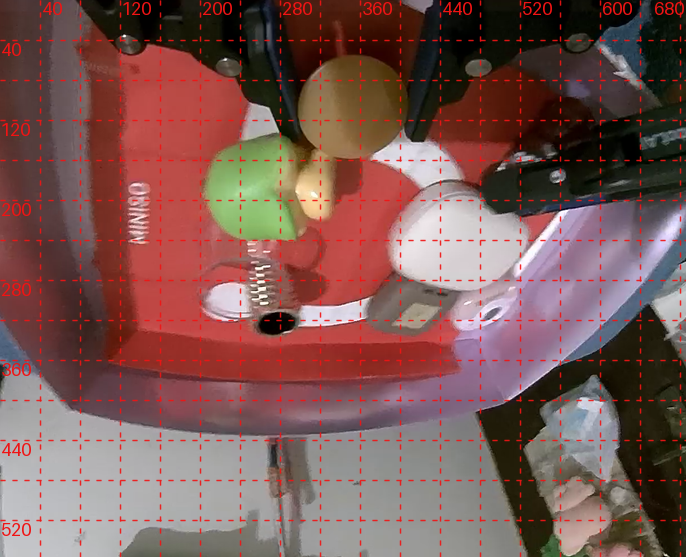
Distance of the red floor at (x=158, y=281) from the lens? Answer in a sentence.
Along the camera's viewing axis, the red floor at (x=158, y=281) is 16.8 cm out.
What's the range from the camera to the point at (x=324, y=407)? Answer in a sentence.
From the look of it, the point at (x=324, y=407) is 21.3 cm from the camera.
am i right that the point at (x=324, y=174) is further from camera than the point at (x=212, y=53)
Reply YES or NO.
YES
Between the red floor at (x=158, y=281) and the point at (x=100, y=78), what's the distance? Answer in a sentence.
The real-world distance between the red floor at (x=158, y=281) and the point at (x=100, y=78) is approximately 10.9 cm.
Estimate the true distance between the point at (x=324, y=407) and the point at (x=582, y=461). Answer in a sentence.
Taking depth into account, the point at (x=324, y=407) and the point at (x=582, y=461) are 87.5 cm apart.
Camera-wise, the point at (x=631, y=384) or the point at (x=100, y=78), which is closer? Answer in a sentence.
Between the point at (x=631, y=384) and the point at (x=100, y=78), the one closer to the camera is the point at (x=100, y=78).
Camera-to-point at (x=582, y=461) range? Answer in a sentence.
In camera coordinates, the point at (x=582, y=461) has a depth of 65.4 cm.
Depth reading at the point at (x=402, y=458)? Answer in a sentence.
The camera sees the point at (x=402, y=458) at a depth of 109.2 cm.
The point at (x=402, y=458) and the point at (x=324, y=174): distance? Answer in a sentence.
Measured point to point, the point at (x=402, y=458) and the point at (x=324, y=174) are 120.6 cm apart.
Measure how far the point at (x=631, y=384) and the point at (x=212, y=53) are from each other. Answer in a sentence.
The point at (x=212, y=53) lies at a distance from the point at (x=631, y=384) of about 100.0 cm.
